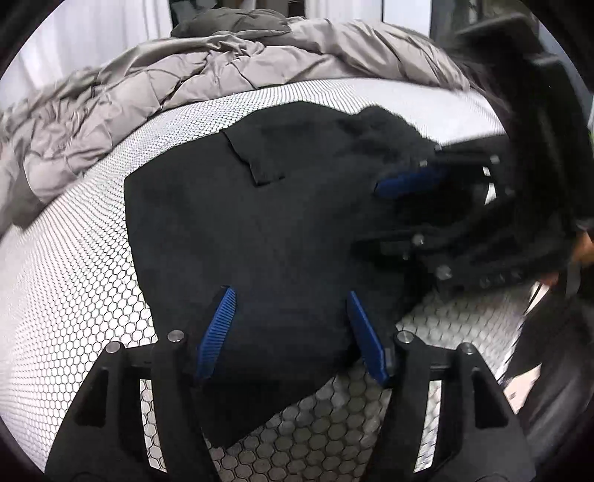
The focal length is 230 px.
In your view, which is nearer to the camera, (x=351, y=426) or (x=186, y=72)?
(x=351, y=426)

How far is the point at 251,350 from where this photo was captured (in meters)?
0.109

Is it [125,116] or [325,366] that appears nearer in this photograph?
[325,366]

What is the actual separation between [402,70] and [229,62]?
1.527 ft

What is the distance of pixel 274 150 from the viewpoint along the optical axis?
0.192 metres

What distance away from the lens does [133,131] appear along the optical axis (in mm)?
386

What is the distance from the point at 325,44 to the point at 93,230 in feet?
2.075

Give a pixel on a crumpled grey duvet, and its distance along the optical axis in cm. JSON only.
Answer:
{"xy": [148, 92], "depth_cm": 37.4}

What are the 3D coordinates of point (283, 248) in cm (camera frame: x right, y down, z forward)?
(-0.4, 0.8, 14.6)

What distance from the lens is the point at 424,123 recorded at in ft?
1.062

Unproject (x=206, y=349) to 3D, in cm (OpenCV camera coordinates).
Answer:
(-3.1, 4.3, 7.4)

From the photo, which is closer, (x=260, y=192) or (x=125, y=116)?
(x=260, y=192)

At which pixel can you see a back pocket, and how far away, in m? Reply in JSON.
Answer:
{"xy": [252, 156], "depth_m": 0.190}

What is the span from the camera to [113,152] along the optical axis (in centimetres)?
34.3

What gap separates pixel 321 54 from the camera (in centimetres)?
45.8

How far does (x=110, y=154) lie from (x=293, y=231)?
448mm

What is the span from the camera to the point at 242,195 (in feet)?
0.563

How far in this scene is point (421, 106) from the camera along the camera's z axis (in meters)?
0.375

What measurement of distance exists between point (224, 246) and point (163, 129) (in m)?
0.368

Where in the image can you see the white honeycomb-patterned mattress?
(74, 278)
